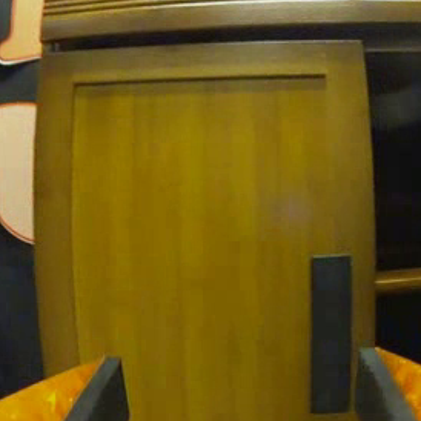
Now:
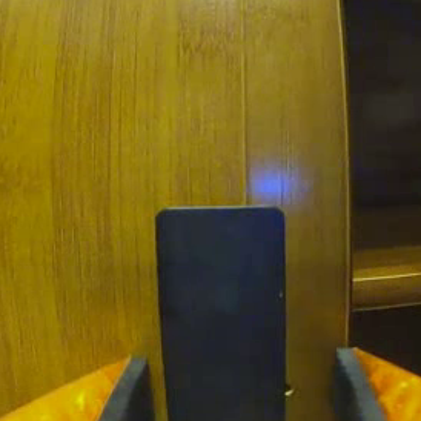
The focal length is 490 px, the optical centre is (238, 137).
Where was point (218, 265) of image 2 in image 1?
[329, 274]
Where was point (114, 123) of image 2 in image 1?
[281, 222]
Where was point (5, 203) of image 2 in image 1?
[234, 255]
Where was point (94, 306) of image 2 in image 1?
[272, 294]
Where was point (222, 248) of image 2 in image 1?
[330, 268]
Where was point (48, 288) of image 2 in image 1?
[252, 288]
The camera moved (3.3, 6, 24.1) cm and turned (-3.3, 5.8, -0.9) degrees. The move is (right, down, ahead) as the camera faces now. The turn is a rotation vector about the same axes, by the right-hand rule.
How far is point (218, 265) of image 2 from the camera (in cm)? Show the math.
In image 1: (329, 274)
Lens distortion: too large to triangulate
Estimated depth ~ 10.9 cm
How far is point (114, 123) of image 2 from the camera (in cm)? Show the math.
In image 1: (281, 222)
Lens distortion: too large to triangulate
Estimated depth ~ 15.4 cm
